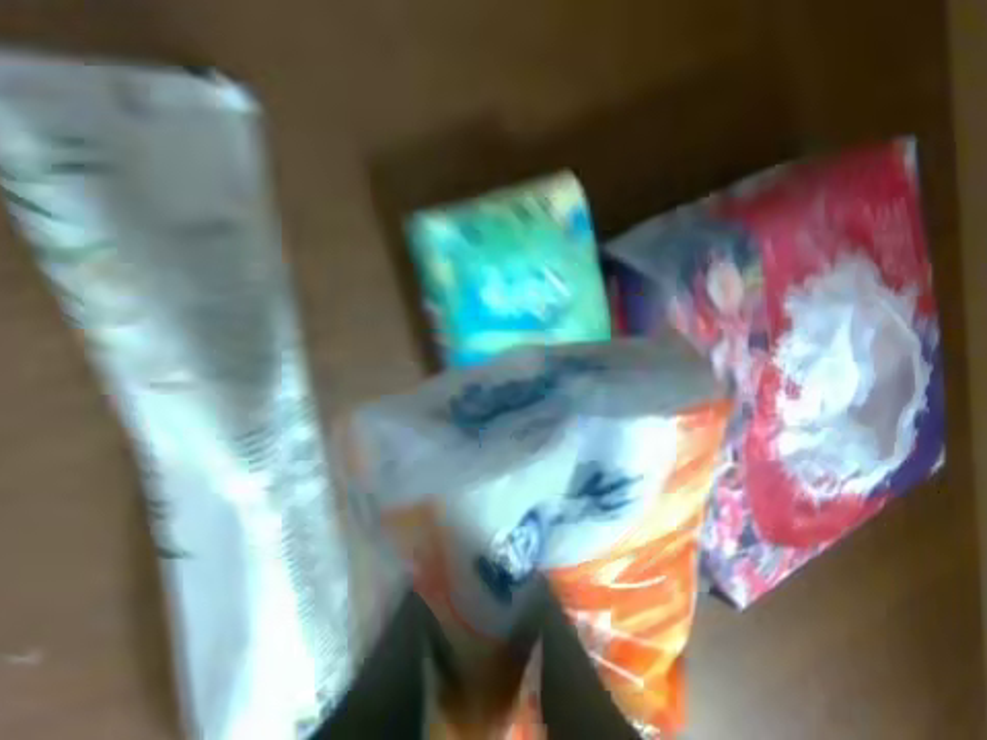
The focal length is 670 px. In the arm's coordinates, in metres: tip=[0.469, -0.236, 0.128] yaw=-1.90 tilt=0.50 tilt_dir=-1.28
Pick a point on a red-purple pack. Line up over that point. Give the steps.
Red-purple pack: pixel (817, 352)
Going straight down, the gripper lands at: (471, 612)
Gap right in the picture ≈ 0.139 m
Gap up in the picture ≈ 0.025 m
Picture right, in the arm's axes = (cos(yaw), sin(yaw)) = (cos(-1.90), sin(-1.90)) = (-0.323, -0.946)
Picture up, in the arm's axes = (-sin(yaw), cos(yaw)) = (0.946, -0.323)
Move = gap right × picture right + gap up × picture up = 0.139 × (-0.323, -0.946) + 0.025 × (0.946, -0.323) = (-0.021, -0.140) m
Goal = tip + move = (0.469, -0.236) + (-0.021, -0.140) = (0.448, -0.376) m
Length of the move = √((-0.021)² + (-0.140)²) = 0.142 m
Lined up to begin with (within 0.02 m)? 0.142 ≥ 0.02, so no
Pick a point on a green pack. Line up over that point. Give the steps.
Green pack: pixel (510, 268)
Going straight down, the gripper lands at: (471, 612)
Gap right in the picture ≈ 0.054 m
Gap up in the picture ≈ 0.050 m
Picture right, in the arm's axes = (cos(yaw), sin(yaw)) = (cos(-1.90), sin(-1.90)) = (-0.323, -0.946)
Picture up, in the arm's axes = (-sin(yaw), cos(yaw)) = (0.946, -0.323)
Move = gap right × picture right + gap up × picture up = 0.054 × (-0.323, -0.946) + 0.050 × (0.946, -0.323) = (0.030, -0.067) m
Goal = tip + move = (0.469, -0.236) + (0.030, -0.067) = (0.499, -0.303) m
Length of the move = √(0.030² + (-0.067)²) = 0.073 m
Lined up to begin with (within 0.02 m)? 0.073 ≥ 0.02, so no
